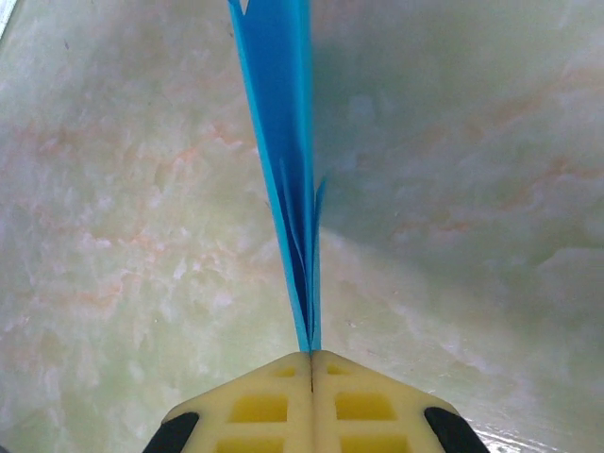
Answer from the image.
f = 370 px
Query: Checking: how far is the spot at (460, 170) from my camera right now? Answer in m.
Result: Somewhere near 0.158 m.
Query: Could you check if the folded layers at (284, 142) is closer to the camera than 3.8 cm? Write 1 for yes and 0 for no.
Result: 0
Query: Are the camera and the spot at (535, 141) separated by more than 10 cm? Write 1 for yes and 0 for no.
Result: 1
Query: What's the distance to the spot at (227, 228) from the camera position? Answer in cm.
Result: I'd estimate 21.7 cm.
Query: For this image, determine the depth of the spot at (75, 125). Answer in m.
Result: Estimated at 0.304 m.
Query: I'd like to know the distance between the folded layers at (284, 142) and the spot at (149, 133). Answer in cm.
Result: Best guess: 20.1 cm.
